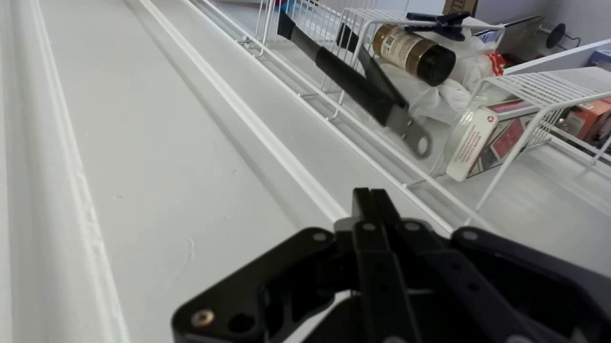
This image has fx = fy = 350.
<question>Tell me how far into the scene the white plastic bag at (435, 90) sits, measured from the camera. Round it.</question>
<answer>17 in</answer>
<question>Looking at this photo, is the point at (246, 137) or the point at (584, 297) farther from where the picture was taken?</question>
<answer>The point at (246, 137)</answer>
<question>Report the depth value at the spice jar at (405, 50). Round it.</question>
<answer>17 in</answer>
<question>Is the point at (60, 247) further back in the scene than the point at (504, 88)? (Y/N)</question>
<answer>N</answer>
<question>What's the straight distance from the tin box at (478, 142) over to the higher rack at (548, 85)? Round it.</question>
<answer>4 in</answer>
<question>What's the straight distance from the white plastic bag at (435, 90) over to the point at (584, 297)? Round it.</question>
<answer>15 in</answer>
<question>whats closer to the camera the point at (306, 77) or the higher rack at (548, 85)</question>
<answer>The higher rack at (548, 85)</answer>
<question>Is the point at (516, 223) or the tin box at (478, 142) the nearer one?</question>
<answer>The tin box at (478, 142)</answer>
